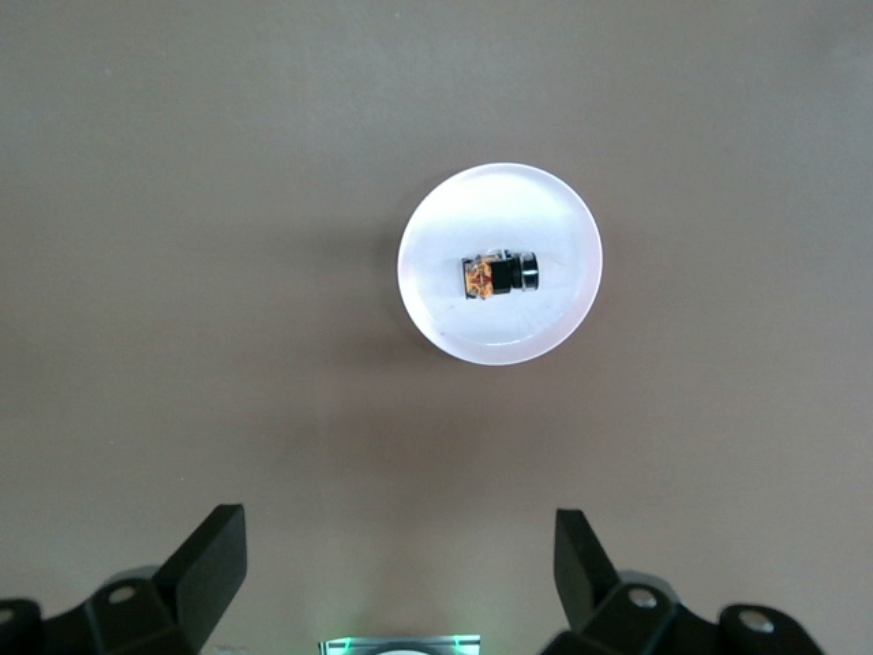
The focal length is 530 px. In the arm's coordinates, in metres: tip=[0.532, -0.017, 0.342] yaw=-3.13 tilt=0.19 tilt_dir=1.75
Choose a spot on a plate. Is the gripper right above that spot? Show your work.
Plate: pixel (489, 208)
Going straight down, the gripper lands at: (412, 285)
Gap right in the picture ≈ 0.071 m
Gap up in the picture ≈ 0.068 m
Picture right, in the arm's axes = (cos(yaw), sin(yaw)) = (cos(-3.13), sin(-3.13)) = (-1.000, -0.012)
Picture up, in the arm's axes = (-sin(yaw), cos(yaw)) = (0.012, -1.000)
Move = gap right × picture right + gap up × picture up = 0.071 × (-1.000, -0.012) + 0.068 × (0.012, -1.000) = (-0.070, -0.069) m
Goal = tip + move = (0.532, -0.017) + (-0.070, -0.069) = (0.462, -0.086) m
Distance to move = √((-0.070)² + (-0.069)²) = 0.098 m
Lined up (within 0.02 m)? 0.098 ≥ 0.02, so no
